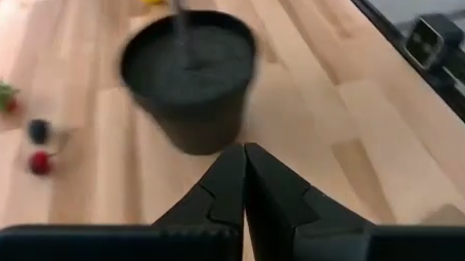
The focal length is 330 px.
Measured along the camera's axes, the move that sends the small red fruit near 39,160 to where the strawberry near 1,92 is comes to 0.068 m left, 0.068 m up and 0.045 m forward.
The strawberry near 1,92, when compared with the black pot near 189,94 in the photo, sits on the left.
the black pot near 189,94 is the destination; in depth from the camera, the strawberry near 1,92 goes closer
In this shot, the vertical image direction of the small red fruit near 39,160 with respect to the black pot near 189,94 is down.
